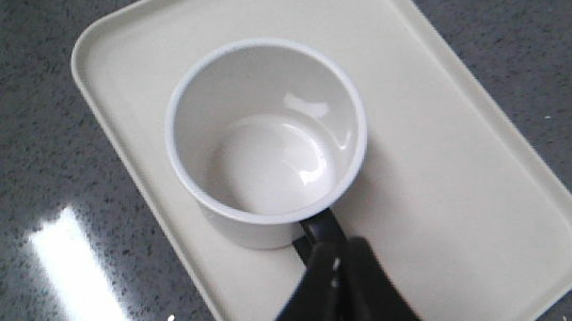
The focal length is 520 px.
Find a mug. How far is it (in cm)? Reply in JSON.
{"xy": [267, 124], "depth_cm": 33.5}
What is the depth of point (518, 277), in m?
0.323
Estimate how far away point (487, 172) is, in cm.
34.5
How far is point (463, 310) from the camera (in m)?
0.311
